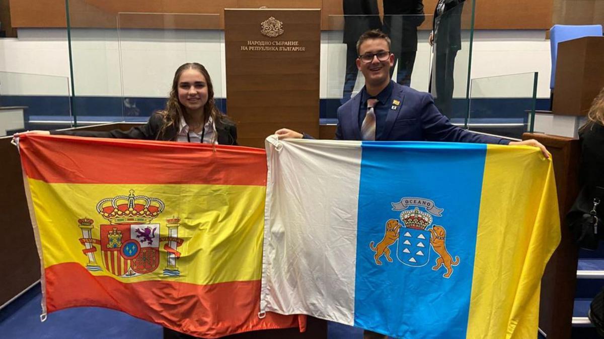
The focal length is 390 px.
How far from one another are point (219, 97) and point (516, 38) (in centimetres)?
550

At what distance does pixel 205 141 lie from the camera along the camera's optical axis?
2.04 m

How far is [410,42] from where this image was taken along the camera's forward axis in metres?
3.82

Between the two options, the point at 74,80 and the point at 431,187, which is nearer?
the point at 431,187

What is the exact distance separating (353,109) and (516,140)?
783 mm

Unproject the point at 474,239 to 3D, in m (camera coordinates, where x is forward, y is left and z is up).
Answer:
(1.66, -0.74, -0.30)

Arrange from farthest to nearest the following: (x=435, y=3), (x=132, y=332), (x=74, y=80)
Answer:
(x=435, y=3) → (x=74, y=80) → (x=132, y=332)

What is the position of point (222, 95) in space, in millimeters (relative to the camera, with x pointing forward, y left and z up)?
(4191, 850, 799)

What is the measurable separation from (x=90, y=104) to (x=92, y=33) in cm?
73

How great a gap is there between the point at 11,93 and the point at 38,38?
4.91 metres

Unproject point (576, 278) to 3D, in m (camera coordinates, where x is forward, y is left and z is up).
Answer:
(2.16, -1.52, -0.60)

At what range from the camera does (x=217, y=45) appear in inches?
167

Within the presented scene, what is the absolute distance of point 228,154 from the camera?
1.87 metres

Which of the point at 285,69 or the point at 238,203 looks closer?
the point at 238,203

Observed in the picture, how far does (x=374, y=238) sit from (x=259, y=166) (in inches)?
24.8

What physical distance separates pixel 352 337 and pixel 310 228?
3.30ft

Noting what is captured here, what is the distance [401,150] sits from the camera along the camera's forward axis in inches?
67.2

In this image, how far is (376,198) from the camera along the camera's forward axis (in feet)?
5.74

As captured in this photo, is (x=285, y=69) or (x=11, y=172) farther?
(x=285, y=69)

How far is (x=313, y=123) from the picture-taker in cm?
342

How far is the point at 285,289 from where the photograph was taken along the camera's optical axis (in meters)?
1.86

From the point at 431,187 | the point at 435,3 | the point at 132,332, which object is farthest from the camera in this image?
the point at 435,3

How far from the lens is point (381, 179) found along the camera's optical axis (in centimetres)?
174
